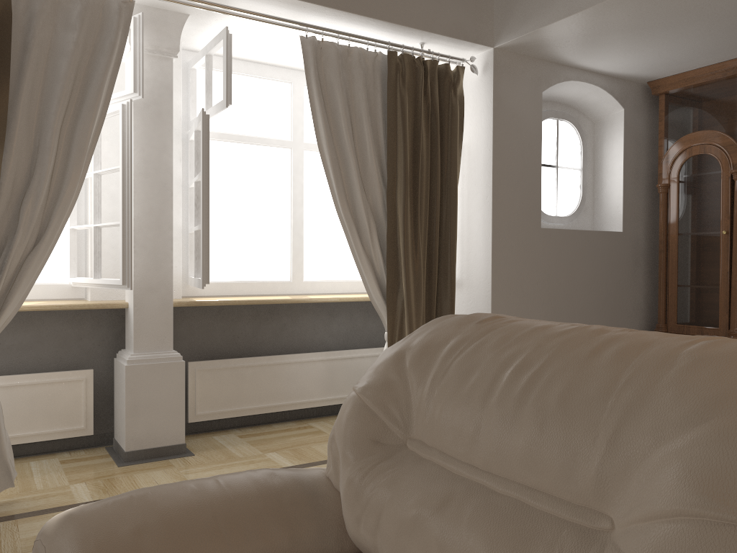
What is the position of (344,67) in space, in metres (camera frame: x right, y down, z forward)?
(-0.13, -1.14, 3.48)

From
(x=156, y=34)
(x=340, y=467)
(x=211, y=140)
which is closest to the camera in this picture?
(x=340, y=467)

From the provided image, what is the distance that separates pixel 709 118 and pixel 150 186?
138 inches

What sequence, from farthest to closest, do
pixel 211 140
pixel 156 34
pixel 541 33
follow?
1. pixel 211 140
2. pixel 541 33
3. pixel 156 34

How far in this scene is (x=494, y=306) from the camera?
12.6ft

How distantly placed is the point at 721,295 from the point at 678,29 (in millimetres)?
1684

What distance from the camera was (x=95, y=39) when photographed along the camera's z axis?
2.85 m

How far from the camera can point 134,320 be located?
3.26 metres

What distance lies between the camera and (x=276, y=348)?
4073mm

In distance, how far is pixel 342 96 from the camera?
344cm

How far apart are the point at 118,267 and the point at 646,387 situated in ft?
10.6

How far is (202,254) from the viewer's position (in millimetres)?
3235

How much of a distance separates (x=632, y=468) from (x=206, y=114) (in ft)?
9.50

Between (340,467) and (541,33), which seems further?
(541,33)

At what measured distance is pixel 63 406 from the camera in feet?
10.9

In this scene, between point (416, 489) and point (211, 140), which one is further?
point (211, 140)

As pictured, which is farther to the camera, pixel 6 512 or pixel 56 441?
pixel 56 441

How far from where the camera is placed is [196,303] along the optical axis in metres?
3.55

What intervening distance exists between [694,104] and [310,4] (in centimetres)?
268

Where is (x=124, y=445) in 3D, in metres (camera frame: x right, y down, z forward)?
(-1.23, 0.85, 3.21)

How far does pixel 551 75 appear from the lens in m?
4.06

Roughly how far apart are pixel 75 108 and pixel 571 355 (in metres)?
2.57

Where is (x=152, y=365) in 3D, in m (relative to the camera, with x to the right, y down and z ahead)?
(-1.10, 0.46, 3.27)
